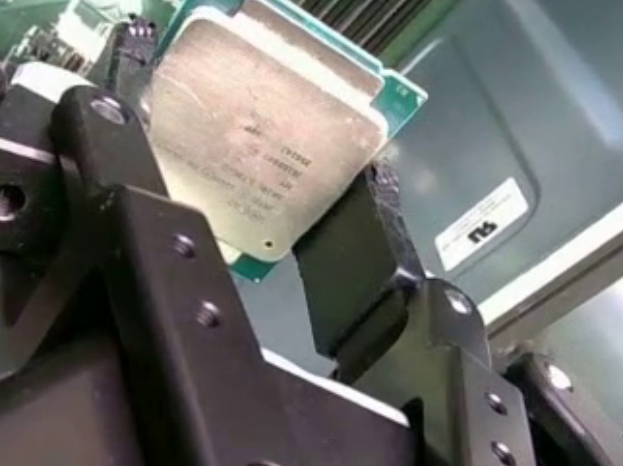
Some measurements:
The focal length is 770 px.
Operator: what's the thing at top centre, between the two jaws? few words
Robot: a CPU
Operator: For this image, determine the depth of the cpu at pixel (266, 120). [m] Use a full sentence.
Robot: In camera coordinates, the cpu at pixel (266, 120) has a depth of 0.144 m.
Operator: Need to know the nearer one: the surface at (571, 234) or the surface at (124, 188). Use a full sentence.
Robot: Comparing how far the surface at (571, 234) and the surface at (124, 188) are from the camera, the nearer is the surface at (124, 188).
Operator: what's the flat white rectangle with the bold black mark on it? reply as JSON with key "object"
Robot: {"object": "label"}
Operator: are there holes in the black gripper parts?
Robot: Yes, there are several holes in the black gripper parts.
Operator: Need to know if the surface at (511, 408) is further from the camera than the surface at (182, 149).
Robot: no
